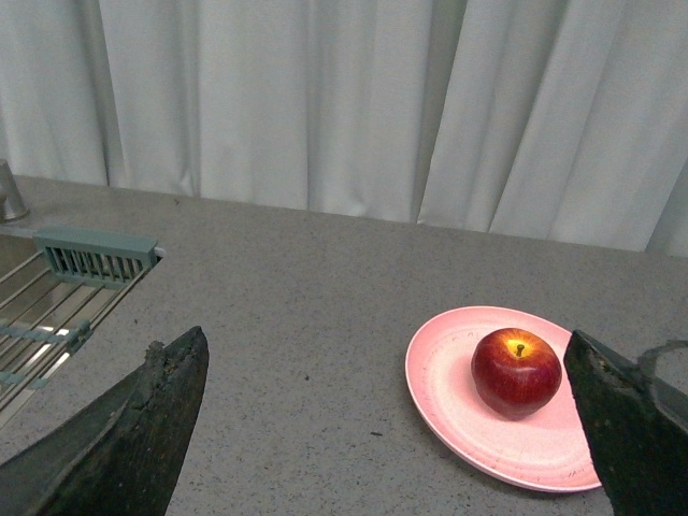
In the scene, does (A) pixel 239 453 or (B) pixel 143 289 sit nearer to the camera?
(A) pixel 239 453

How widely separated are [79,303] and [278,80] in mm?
452

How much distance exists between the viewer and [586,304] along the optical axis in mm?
593

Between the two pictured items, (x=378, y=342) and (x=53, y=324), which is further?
(x=53, y=324)

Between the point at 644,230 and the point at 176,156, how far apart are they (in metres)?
0.83

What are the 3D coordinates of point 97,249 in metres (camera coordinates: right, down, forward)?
(-0.371, -0.022, 0.643)

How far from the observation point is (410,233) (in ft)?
2.42

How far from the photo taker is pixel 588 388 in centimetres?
9.0

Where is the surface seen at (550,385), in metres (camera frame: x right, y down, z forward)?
(0.187, 0.109, 0.384)

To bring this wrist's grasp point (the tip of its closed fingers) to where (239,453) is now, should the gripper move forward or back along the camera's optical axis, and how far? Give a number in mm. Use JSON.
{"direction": "forward", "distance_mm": 275}

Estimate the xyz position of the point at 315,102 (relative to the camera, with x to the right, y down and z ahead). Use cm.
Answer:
(-4.5, -26.0, 68.9)

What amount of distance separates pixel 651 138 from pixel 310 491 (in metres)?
0.67

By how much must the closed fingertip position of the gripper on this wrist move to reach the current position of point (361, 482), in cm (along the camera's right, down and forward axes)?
(0.5, 16.5, 25.8)

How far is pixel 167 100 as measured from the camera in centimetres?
72.8

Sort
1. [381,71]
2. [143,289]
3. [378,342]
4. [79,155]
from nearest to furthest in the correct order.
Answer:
[378,342] → [143,289] → [381,71] → [79,155]

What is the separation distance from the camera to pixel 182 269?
0.62m

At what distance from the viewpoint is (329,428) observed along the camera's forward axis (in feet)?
1.32

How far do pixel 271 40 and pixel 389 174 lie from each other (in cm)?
27.7

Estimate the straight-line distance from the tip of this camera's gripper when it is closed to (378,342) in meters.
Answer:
0.41

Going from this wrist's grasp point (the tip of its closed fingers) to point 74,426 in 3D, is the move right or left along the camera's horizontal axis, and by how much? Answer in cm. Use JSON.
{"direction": "left", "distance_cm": 5.3}

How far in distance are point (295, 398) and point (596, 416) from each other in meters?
0.37

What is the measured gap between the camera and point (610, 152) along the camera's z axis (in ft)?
2.13

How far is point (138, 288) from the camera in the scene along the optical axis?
22.56 inches

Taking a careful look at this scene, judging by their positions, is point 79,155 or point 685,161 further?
point 79,155

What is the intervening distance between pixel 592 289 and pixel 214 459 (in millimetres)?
558

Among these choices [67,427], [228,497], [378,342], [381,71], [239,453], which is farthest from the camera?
[381,71]

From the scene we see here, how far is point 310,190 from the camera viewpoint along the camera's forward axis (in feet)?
2.55
